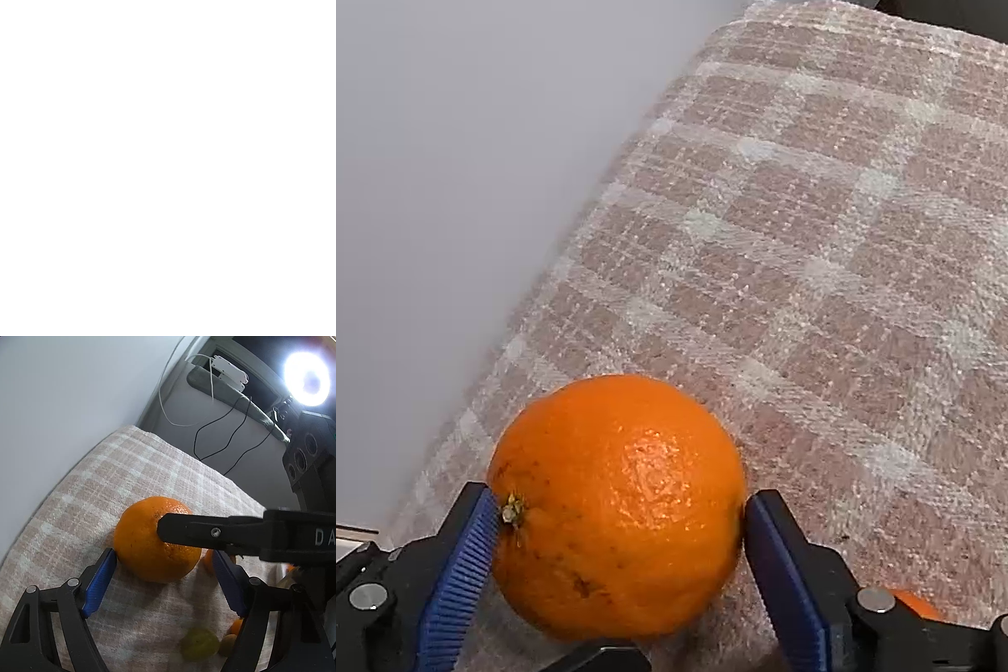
**Question:** Which is nearest the camera out of the spot at pixel x=345, y=91 and the large orange at x=617, y=508?
**Answer:** The large orange at x=617, y=508 is nearer the lens.

**Question:** quick q: the spot at pixel x=942, y=530 farther from cam than the plaid cloth at x=948, y=256?
**Answer:** Nope.

**Question:** Is it more than 0.38 m from the camera to the spot at pixel x=479, y=103?
**Answer:** Nope.

**Question:** Tell me the distance from the viewpoint to the spot at pixel x=411, y=358.
**Answer:** It's roughly 0.208 m from the lens.

**Question:** Let me check the distance from the spot at pixel x=545, y=187 to the large orange at x=617, y=508.
**Answer:** Straight line: 0.163 m.

**Question:** What distance separates the plaid cloth at x=948, y=256 from the spot at pixel x=865, y=15?
**Answer:** Straight line: 0.124 m.

